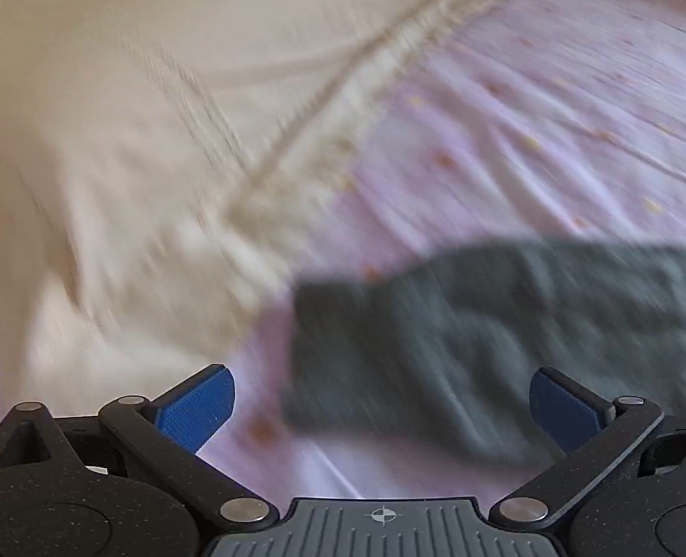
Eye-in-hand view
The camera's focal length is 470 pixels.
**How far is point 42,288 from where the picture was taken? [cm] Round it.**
Close to 21 centimeters.

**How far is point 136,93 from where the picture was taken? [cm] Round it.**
Close to 21 centimeters.

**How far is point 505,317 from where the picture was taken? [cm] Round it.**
Close to 20 centimeters.

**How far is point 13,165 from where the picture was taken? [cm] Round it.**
Close to 21 centimeters.

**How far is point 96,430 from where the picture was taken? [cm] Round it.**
Close to 9 centimeters.

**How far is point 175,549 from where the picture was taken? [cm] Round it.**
Close to 5 centimeters.

